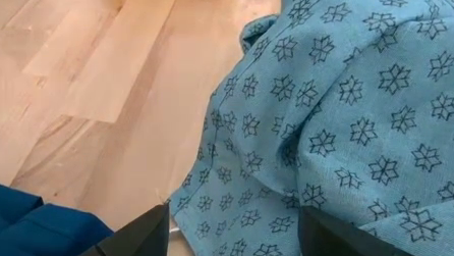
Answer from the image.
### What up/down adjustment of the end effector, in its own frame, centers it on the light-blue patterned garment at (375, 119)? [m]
0.032 up

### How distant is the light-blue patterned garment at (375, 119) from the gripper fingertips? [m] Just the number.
0.055

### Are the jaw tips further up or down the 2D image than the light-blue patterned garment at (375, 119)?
down

